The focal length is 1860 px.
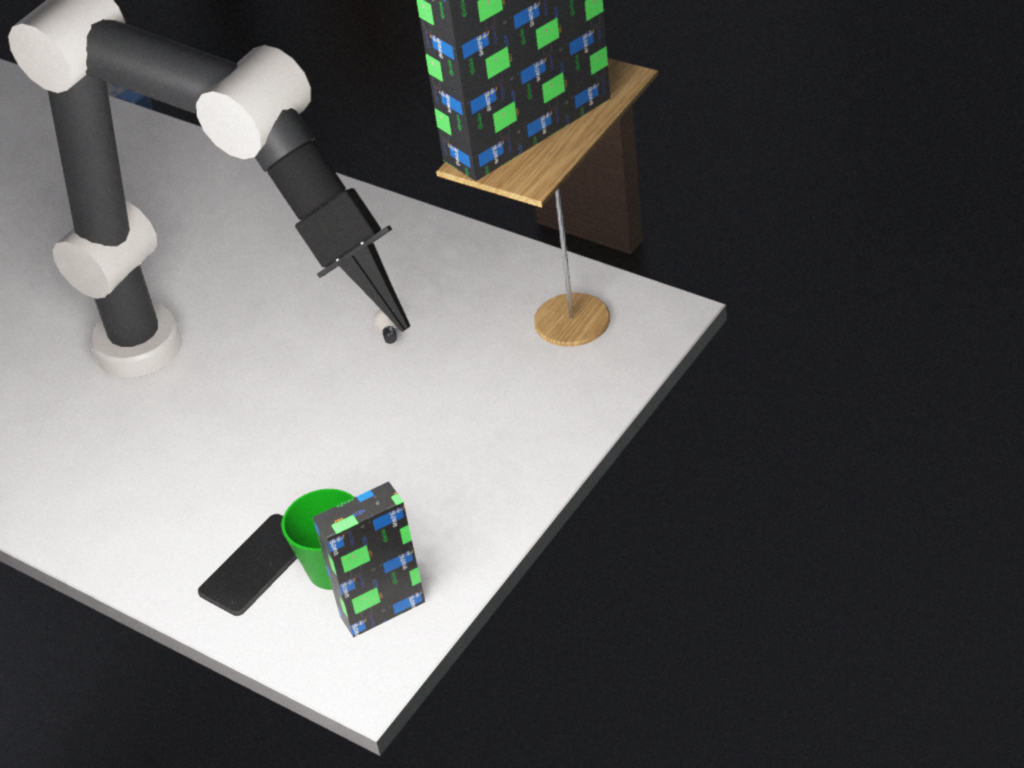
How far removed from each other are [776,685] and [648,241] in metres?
1.16

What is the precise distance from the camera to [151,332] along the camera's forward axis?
2.38m

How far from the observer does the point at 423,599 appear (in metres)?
2.06

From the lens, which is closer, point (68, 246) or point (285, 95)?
point (285, 95)

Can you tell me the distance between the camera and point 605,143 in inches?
144.27

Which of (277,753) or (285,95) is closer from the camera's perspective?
(285,95)

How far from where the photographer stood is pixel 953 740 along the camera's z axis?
9.589 ft

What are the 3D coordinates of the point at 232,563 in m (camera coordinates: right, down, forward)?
(-0.320, 0.206, 2.129)

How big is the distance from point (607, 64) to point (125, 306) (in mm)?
681

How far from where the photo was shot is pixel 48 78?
2.04 m

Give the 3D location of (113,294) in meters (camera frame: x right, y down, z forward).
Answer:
(-0.496, -0.111, 2.314)

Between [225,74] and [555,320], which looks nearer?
[225,74]

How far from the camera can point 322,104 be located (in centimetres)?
434.2

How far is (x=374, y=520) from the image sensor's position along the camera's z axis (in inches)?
76.63

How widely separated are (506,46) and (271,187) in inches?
28.43

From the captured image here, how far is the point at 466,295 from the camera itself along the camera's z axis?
243.2 cm

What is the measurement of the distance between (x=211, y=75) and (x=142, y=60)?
7.6 centimetres
